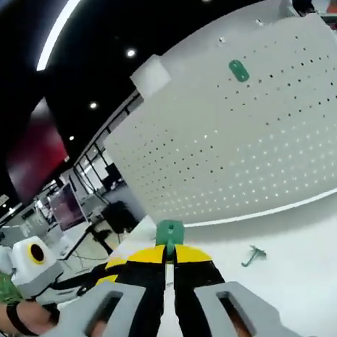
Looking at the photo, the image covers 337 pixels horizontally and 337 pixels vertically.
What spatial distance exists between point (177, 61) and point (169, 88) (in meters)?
2.741

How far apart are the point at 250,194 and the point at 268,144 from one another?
0.123m

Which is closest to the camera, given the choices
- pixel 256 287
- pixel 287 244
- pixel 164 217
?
pixel 256 287

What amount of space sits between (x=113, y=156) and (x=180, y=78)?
1.079 feet

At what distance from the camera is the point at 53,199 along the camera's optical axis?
2.439 feet

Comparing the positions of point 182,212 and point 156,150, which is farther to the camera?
point 182,212

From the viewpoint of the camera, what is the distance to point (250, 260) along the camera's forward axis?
22.1 cm

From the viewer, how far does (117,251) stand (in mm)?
519

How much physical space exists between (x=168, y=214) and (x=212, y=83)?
392mm

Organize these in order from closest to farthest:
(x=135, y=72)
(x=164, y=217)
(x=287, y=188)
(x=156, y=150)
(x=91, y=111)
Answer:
1. (x=287, y=188)
2. (x=156, y=150)
3. (x=164, y=217)
4. (x=135, y=72)
5. (x=91, y=111)

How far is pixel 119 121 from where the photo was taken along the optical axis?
4169mm

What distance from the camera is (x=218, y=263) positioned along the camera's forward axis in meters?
0.264

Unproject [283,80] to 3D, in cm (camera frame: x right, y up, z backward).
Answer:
(20.3, 15.9, -18.2)

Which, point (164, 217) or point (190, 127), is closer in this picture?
point (190, 127)

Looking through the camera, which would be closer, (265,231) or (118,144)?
(265,231)

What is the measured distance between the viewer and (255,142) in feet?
0.862

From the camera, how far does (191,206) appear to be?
415 millimetres

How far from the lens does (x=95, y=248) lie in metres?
2.475

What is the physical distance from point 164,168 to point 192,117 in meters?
0.157

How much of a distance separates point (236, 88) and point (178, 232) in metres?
0.259

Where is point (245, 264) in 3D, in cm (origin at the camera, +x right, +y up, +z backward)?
(14.6, -18.0, -21.9)

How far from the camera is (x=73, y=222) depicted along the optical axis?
0.690 meters

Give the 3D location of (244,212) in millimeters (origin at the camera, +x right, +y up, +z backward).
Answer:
(189, -110, -341)
